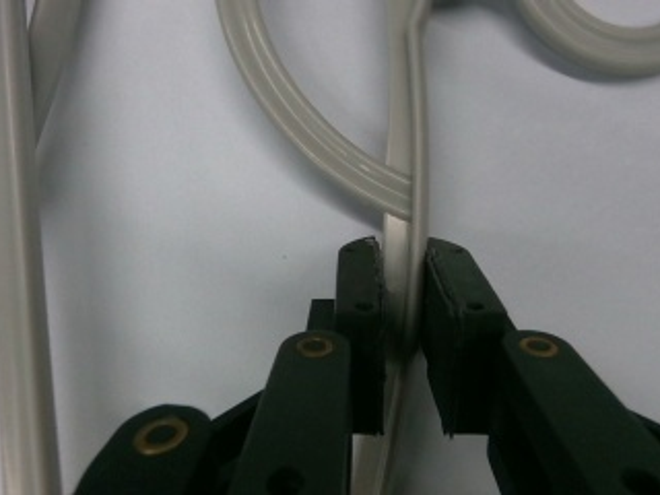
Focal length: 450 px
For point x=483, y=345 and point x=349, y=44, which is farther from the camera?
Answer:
point x=349, y=44
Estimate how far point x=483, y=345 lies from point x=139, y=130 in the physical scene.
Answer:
0.100 m
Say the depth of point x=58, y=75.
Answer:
0.121 m
